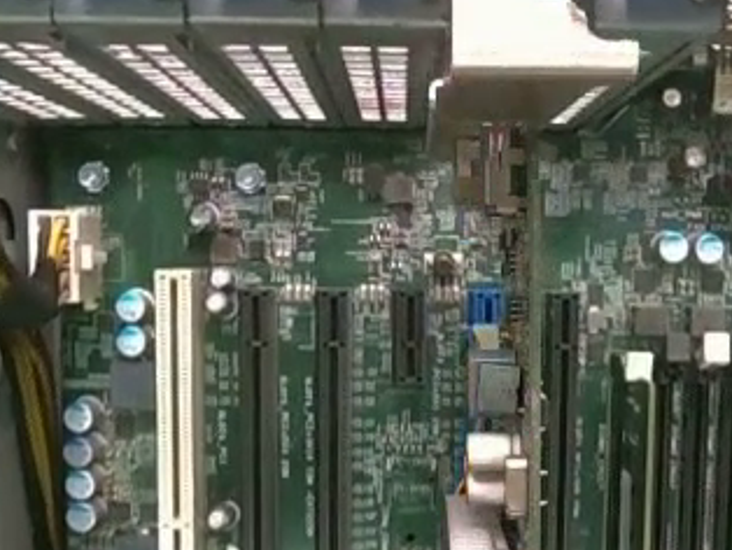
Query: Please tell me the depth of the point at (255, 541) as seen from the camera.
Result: 9.7 inches
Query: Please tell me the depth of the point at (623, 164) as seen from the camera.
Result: 9.6 inches
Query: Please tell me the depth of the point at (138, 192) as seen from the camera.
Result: 9.9 inches
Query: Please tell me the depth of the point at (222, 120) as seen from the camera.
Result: 9.4 inches
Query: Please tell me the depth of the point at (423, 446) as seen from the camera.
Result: 9.7 inches
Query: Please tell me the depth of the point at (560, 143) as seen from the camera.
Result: 9.7 inches
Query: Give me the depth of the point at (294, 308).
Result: 9.8 inches
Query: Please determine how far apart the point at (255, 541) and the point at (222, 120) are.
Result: 4.4 inches
